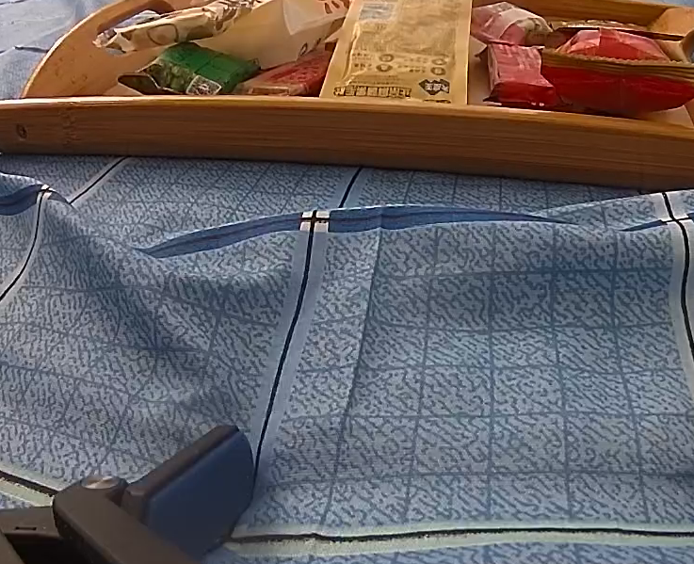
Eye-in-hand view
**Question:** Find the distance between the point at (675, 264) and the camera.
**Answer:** About 182 mm.

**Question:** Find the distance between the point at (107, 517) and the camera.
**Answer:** About 82 mm.

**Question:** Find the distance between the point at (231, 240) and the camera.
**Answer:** About 217 mm.

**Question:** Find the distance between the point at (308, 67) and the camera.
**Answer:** About 335 mm.

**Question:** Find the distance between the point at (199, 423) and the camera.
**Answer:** About 167 mm.

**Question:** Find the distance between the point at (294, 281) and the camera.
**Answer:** About 201 mm.

